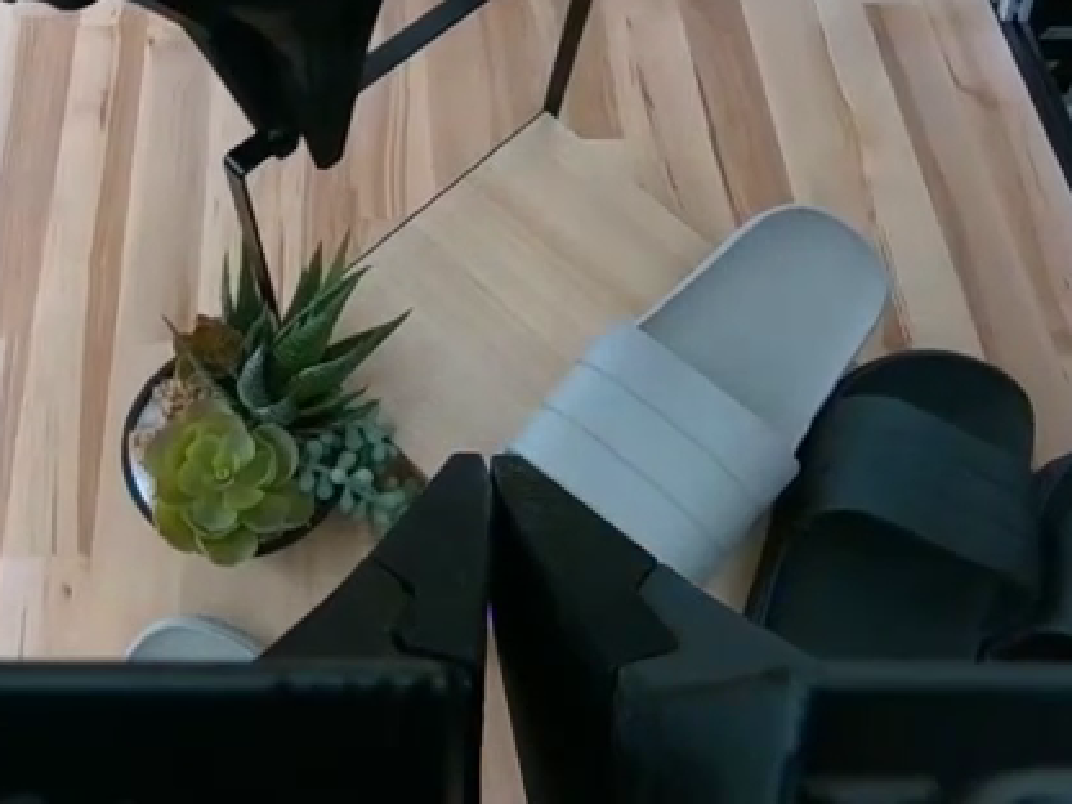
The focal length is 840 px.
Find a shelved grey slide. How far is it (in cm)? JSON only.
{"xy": [663, 434], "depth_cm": 34.5}
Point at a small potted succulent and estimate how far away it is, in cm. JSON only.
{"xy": [261, 452], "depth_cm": 35.0}
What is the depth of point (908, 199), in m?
0.51
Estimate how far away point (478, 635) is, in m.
0.06
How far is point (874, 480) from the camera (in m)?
0.35
